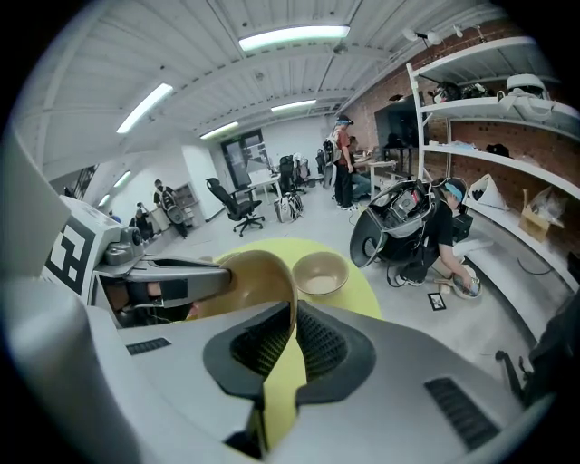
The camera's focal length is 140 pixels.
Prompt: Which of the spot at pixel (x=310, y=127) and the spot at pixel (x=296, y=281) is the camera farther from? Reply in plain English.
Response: The spot at pixel (x=310, y=127) is further.

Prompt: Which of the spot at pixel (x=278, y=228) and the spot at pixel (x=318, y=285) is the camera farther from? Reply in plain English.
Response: The spot at pixel (x=278, y=228) is further.

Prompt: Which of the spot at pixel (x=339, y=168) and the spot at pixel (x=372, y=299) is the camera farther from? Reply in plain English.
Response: The spot at pixel (x=339, y=168) is further.

